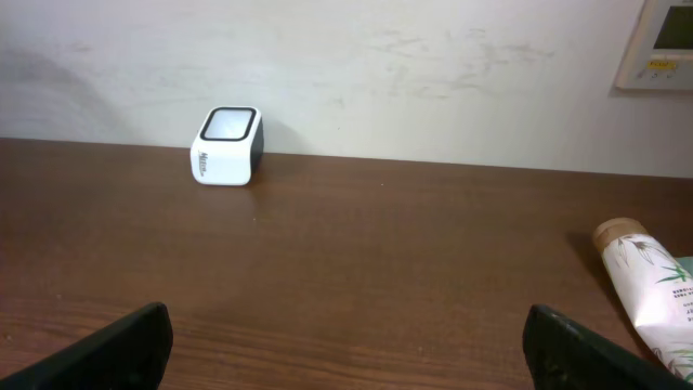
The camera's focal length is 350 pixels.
What is the fingertip distance to the white Pantene tube at pixel [653, 283]? (Unit: cm) Digits only.
Answer: 35.0
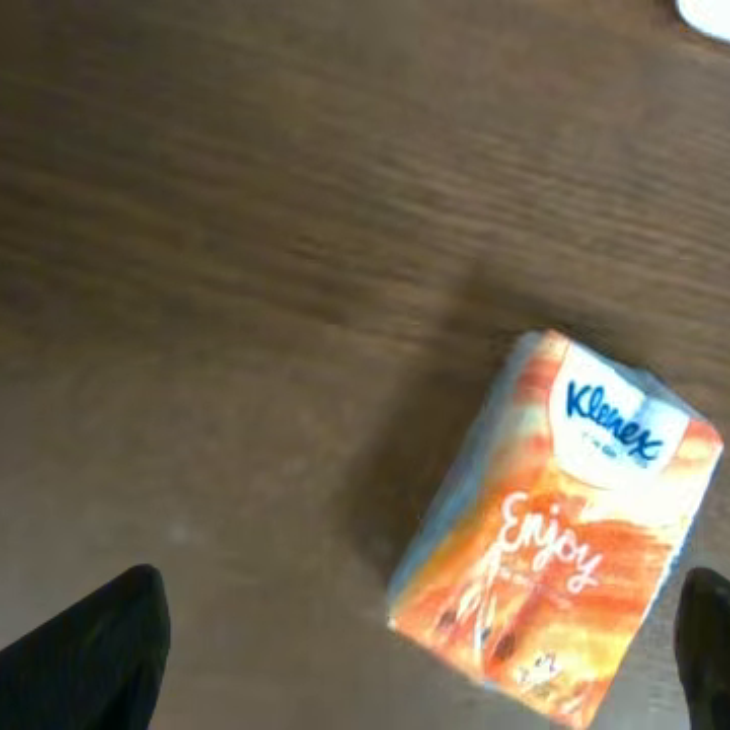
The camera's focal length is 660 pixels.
What is the fingertip distance to the soft orange-and-white tissue pack at pixel [593, 439]? (Unit: cm) Digits only.
Answer: 6.3
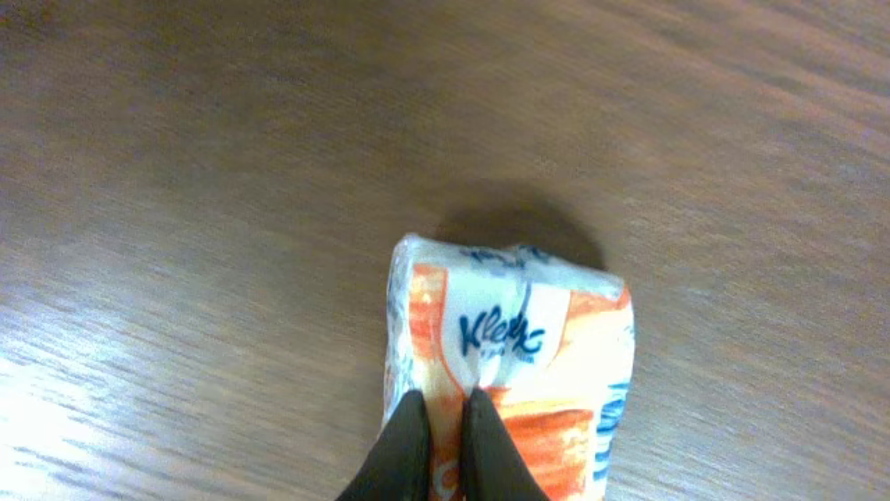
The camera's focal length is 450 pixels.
What is the fingertip distance to the soft orange-and-white tissue pack at pixel [511, 320]? (Unit: cm) Digits only.
Answer: 2.7
